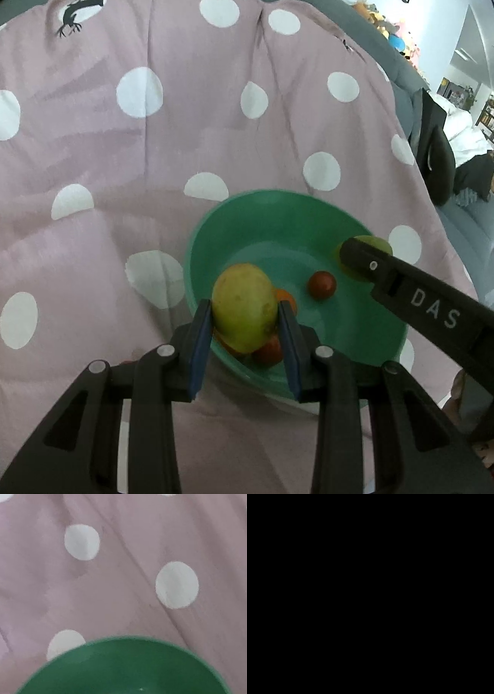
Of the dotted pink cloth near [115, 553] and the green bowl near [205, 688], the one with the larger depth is the dotted pink cloth.
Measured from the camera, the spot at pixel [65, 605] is 14.9 inches away.
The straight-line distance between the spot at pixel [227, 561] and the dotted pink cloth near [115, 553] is 6.9 inches.
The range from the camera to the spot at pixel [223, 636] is 11.0 inches.
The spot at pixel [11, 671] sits 13.1 inches from the camera.
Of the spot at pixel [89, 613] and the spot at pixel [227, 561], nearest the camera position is the spot at pixel [227, 561].
